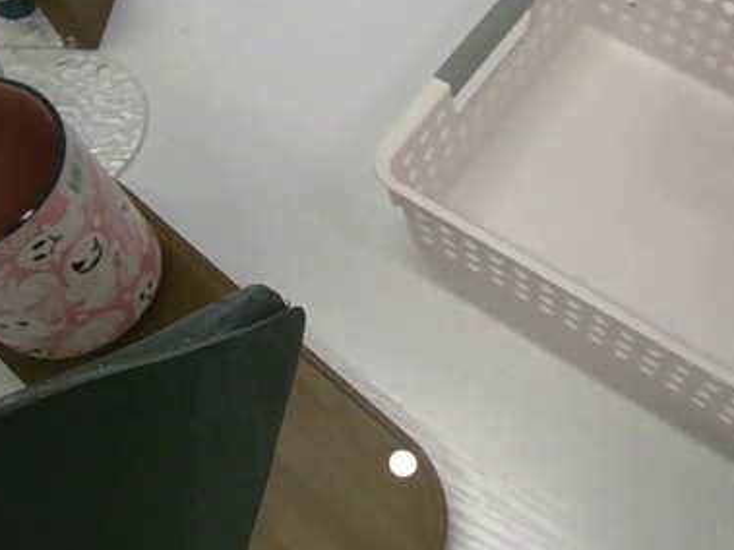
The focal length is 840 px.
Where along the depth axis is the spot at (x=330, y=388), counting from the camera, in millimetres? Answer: roughly 424 millimetres
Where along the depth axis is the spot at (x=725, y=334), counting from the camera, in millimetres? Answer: roughly 428 millimetres
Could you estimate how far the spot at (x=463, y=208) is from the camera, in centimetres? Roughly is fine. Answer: roughly 48 centimetres
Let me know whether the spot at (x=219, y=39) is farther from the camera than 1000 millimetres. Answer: no
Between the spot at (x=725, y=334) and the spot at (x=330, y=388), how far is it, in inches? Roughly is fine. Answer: roughly 8 inches
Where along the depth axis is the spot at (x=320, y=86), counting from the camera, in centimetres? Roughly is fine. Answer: roughly 53 centimetres
